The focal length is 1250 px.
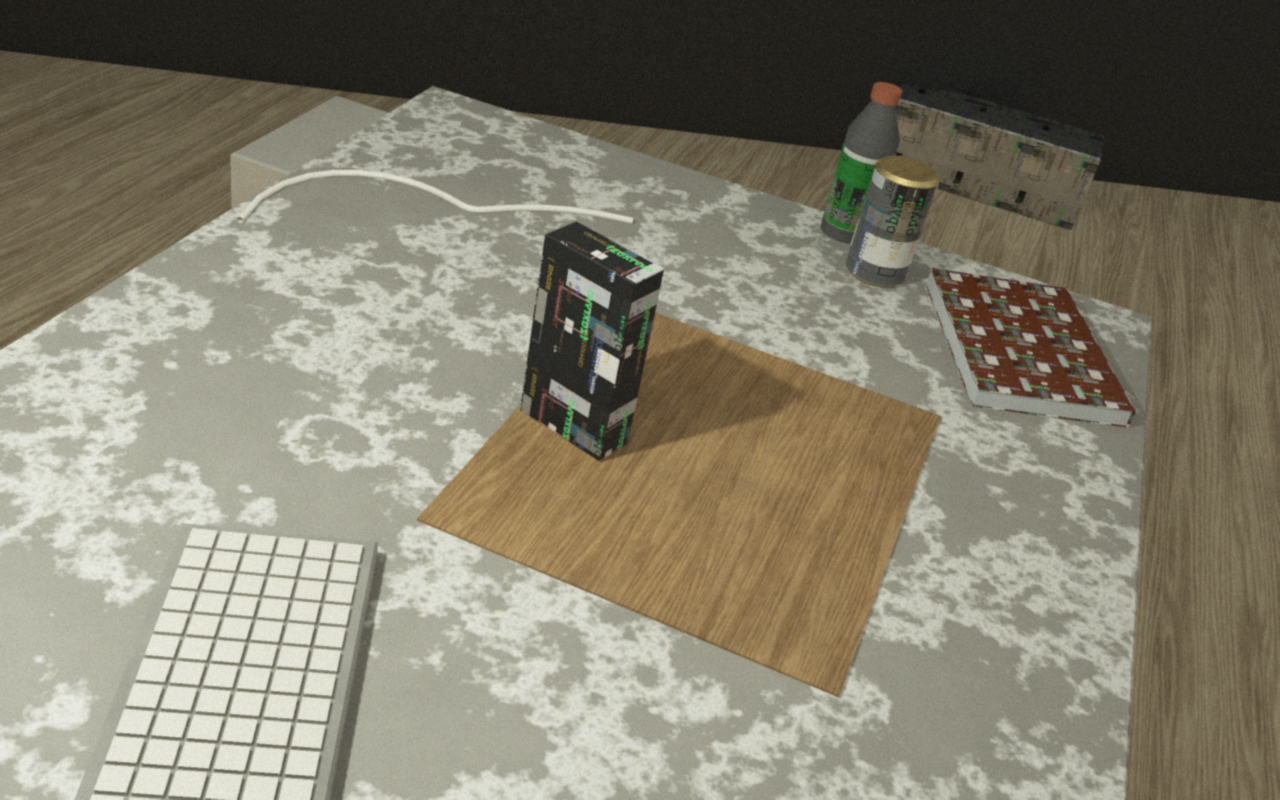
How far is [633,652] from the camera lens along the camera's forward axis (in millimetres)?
826

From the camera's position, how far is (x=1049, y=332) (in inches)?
48.85

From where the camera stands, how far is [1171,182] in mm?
3689

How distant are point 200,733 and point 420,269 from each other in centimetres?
56.7

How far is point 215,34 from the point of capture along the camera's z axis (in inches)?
123.73

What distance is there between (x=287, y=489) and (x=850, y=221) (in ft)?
2.334

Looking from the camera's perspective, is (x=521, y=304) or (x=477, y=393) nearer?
(x=477, y=393)

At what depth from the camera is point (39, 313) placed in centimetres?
226.1

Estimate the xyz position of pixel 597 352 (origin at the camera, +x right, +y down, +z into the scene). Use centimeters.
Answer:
(-3.2, -3.6, 93.4)

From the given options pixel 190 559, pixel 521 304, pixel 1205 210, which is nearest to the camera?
pixel 190 559

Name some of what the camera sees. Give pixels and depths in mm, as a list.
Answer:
- book [1026,349]: 1205 mm
- can [891,221]: 1251 mm

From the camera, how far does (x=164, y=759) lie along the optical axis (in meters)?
0.680

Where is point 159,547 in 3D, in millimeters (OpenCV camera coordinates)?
(-319, 98, 829)

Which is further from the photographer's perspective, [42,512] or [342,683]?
[42,512]

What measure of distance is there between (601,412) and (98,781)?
0.435 meters

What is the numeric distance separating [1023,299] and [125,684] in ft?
3.070

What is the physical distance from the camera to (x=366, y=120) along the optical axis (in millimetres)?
2461

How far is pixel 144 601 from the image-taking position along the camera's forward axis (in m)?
0.790
